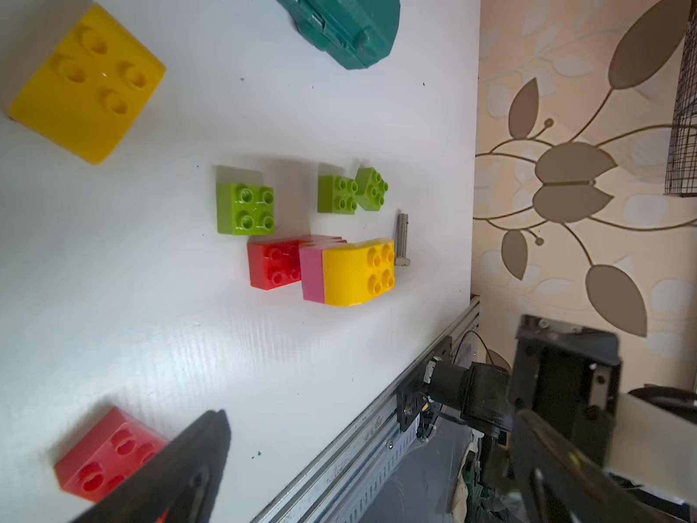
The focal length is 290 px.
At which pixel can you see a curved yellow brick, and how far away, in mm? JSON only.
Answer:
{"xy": [86, 84], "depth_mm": 136}

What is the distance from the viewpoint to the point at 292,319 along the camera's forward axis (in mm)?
260

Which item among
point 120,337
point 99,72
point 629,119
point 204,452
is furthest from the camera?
point 629,119

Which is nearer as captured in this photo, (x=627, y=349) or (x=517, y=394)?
(x=517, y=394)

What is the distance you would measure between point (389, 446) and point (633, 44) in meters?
0.749

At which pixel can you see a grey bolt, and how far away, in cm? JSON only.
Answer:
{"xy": [402, 240], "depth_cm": 37.2}

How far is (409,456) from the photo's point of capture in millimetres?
465

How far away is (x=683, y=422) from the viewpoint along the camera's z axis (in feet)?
0.550

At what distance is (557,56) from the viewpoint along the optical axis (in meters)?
0.546

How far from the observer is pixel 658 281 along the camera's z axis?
19.72 inches

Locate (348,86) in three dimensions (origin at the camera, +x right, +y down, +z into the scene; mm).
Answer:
(1, -160, 285)

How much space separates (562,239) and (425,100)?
1.402 feet

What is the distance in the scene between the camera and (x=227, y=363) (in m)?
0.217

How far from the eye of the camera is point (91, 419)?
16.3 cm

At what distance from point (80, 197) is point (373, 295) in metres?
0.157

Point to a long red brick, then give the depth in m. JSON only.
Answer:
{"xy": [106, 452], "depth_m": 0.154}

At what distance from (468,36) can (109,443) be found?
676 millimetres

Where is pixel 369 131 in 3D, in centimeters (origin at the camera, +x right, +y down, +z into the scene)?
(2.4, -13.3, 31.8)

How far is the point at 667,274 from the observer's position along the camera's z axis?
492 mm

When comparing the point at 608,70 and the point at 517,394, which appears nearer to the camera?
the point at 517,394
